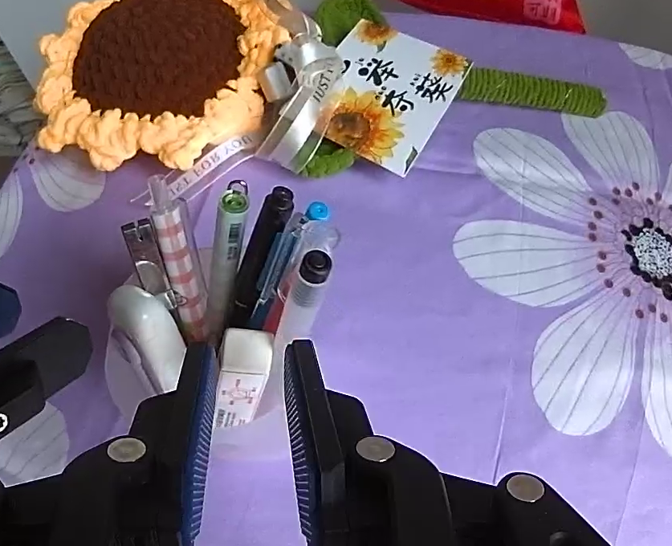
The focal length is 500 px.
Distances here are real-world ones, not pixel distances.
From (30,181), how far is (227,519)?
29.2 centimetres

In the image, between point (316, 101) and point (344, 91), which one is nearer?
point (316, 101)

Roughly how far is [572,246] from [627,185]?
0.071m

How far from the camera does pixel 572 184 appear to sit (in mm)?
296

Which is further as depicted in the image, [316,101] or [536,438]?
[316,101]

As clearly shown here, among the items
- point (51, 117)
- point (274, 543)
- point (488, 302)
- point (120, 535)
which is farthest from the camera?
point (51, 117)

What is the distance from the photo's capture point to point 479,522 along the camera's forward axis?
0.236 feet

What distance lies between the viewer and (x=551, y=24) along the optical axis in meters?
0.381

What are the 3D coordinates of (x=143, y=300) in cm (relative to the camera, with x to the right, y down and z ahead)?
(-6.3, 1.0, 15.6)

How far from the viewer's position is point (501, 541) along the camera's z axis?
0.222 ft

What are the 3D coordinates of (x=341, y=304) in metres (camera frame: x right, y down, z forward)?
(0.003, 0.017, 0.269)

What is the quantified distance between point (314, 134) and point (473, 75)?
12.6cm

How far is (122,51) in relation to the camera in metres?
0.278

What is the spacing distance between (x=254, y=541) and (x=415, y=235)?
18.7cm

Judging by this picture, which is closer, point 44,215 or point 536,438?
point 536,438

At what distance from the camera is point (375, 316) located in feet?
0.868

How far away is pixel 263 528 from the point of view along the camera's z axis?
8.44 inches

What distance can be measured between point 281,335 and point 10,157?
129.4 centimetres

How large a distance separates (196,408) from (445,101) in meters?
0.266

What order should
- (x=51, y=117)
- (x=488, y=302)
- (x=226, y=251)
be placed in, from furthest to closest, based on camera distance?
(x=51, y=117)
(x=488, y=302)
(x=226, y=251)

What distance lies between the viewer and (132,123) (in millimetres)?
285

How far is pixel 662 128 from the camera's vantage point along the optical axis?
1.022ft

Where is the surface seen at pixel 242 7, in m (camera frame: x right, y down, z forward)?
(-0.065, -0.199, 0.329)
